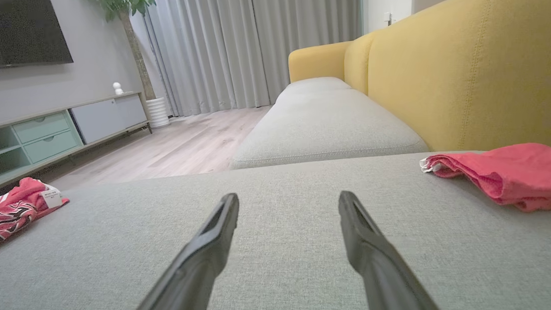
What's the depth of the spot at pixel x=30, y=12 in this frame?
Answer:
210.6 cm
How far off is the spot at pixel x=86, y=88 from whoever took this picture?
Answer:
265.4 cm
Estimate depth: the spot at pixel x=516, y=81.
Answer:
48.0 cm
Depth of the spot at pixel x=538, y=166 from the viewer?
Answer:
28.6 cm
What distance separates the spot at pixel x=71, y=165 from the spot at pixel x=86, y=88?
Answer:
87.8 cm
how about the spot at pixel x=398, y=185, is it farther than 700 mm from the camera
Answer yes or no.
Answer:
no
